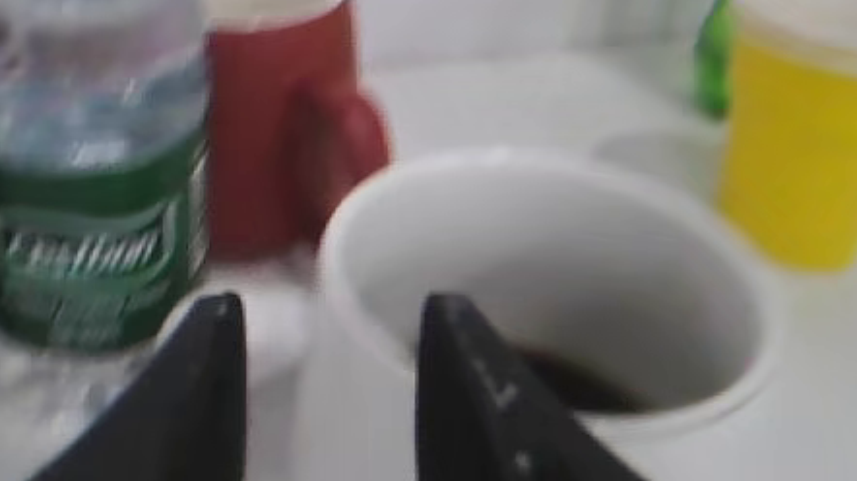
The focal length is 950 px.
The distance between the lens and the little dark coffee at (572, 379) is 22 cm.
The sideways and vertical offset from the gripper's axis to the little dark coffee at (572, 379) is 6 cm to the right and 6 cm down.
